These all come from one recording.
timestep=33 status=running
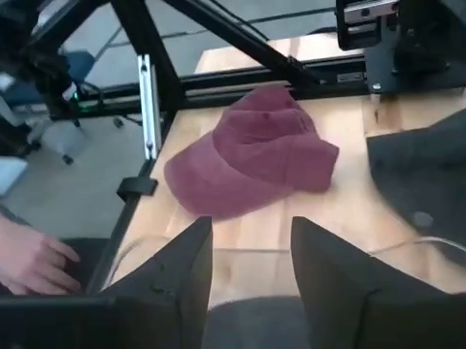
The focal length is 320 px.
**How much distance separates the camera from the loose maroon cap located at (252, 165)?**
about 36.6 centimeters

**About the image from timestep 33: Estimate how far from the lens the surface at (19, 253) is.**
about 45.2 centimeters

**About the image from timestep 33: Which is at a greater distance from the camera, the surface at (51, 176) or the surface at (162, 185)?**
the surface at (51, 176)

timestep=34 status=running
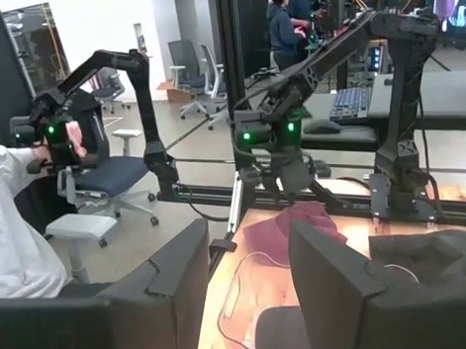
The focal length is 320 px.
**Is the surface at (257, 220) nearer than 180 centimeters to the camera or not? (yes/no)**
yes

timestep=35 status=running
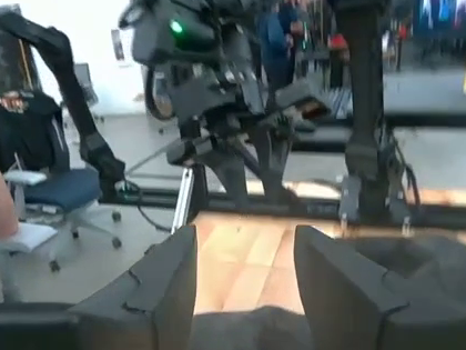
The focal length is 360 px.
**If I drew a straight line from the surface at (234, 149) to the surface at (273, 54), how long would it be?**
about 349.8 centimeters

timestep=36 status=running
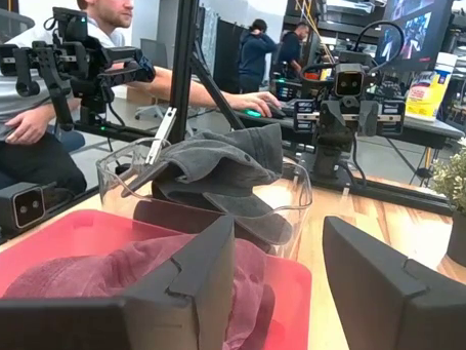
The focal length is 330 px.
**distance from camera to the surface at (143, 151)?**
about 75.8 centimeters

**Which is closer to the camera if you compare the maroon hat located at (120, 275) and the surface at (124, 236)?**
the maroon hat located at (120, 275)

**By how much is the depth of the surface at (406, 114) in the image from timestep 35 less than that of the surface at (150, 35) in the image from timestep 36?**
435.8 centimeters

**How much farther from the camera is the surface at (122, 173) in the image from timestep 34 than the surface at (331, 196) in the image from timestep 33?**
191.3 centimeters

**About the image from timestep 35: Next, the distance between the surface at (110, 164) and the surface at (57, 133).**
about 179.1 centimeters

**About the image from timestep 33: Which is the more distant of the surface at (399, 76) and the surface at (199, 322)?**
the surface at (399, 76)

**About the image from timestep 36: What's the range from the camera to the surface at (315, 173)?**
about 75.7 centimeters

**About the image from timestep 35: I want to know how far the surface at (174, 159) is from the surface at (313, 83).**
about 17.0 centimeters

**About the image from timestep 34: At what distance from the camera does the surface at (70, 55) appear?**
about 454.3 centimeters

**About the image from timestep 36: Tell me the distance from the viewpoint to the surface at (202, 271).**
about 6.7 centimeters

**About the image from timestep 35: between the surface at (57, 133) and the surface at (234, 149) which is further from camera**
the surface at (57, 133)

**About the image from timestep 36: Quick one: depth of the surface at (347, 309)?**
about 8.5 centimeters

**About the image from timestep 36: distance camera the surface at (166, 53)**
about 529.4 centimeters

